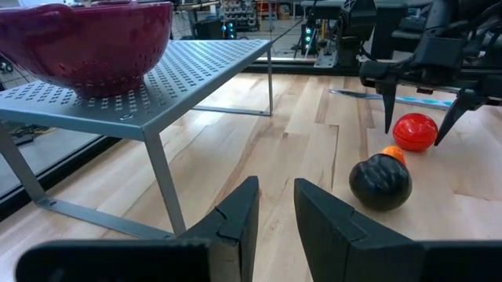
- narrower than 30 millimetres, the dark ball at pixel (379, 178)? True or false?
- False
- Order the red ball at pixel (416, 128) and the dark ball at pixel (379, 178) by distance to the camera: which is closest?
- The dark ball
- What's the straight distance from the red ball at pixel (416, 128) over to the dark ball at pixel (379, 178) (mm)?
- 147 millimetres
